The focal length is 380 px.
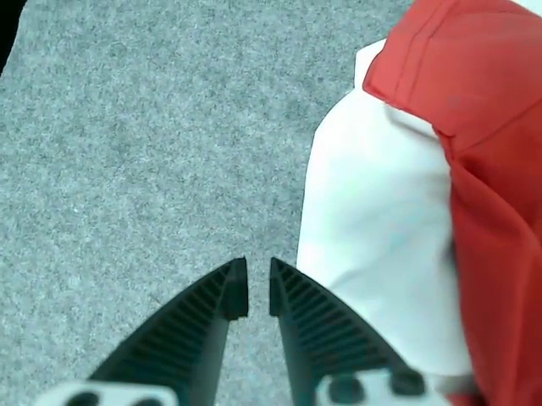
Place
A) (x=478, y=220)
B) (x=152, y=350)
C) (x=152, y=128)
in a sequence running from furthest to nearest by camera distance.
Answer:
(x=152, y=128), (x=478, y=220), (x=152, y=350)

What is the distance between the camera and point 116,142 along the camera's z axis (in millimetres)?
238

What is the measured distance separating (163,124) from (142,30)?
5.9 cm

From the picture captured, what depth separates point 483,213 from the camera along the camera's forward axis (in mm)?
139

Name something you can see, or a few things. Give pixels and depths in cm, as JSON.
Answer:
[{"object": "red shirt", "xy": [474, 101], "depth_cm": 14.3}, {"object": "white shirt", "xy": [381, 255], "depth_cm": 15.8}]

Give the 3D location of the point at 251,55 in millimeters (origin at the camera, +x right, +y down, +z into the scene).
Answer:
(-10, -86, 221)

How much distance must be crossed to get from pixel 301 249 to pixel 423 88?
0.087 metres

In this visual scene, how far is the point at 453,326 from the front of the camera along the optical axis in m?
0.146

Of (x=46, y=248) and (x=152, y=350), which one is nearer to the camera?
(x=152, y=350)

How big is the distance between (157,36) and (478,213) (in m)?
0.199

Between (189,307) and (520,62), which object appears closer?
(189,307)

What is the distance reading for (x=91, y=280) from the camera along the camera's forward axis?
0.800 feet

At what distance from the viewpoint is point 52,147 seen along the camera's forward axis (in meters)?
0.246

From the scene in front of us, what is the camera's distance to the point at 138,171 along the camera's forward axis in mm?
236

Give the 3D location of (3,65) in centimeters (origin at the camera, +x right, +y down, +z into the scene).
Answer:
(-17.6, -9.2, 25.2)

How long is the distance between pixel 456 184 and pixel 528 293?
0.046 m

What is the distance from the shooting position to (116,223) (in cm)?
24.0

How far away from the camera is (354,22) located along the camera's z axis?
0.690 ft
